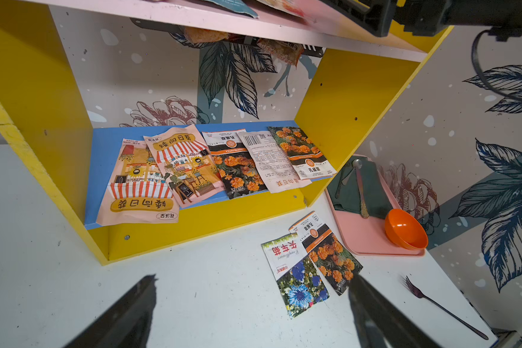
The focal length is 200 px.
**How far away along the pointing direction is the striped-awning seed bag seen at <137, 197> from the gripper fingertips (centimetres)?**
20.3 cm

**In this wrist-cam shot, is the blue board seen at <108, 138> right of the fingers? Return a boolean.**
false

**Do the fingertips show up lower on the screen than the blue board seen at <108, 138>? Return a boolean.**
true

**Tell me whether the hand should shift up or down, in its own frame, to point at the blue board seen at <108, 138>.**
down

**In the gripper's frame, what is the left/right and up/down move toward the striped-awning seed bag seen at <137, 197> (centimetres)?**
left by 18.1 cm and down by 9.3 cm

